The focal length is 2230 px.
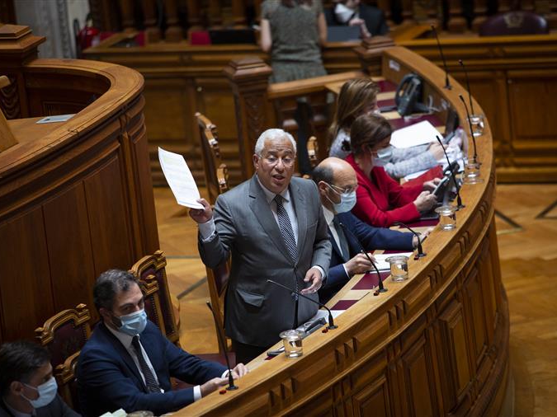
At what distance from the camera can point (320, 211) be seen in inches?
356

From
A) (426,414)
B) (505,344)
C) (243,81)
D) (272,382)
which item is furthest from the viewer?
(243,81)

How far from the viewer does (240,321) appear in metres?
8.81

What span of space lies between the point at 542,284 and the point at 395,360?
5553mm

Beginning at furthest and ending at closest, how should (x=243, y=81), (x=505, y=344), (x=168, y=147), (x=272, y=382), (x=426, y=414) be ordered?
(x=168, y=147) > (x=243, y=81) > (x=505, y=344) > (x=426, y=414) > (x=272, y=382)

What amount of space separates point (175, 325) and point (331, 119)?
16.9 ft

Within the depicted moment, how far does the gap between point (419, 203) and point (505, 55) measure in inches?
259

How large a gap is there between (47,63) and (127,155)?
2.11 meters

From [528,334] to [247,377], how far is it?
5.51 metres

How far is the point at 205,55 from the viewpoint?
59.2ft

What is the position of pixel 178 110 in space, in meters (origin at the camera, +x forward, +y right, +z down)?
(18.34, -0.82, -0.80)

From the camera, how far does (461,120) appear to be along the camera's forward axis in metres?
11.9

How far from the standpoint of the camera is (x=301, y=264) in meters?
8.80

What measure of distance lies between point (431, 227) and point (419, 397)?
1.97 m

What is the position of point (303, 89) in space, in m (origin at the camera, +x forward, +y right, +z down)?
(14.78, 0.16, -0.79)

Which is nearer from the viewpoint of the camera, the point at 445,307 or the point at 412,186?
the point at 445,307

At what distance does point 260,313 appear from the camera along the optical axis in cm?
873

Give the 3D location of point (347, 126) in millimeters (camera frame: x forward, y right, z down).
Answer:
(11640, 362, -429)

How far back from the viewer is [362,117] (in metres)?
10.4

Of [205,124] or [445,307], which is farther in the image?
[205,124]

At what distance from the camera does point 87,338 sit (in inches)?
332

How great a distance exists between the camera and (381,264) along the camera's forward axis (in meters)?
9.18

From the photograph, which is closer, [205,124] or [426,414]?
[426,414]
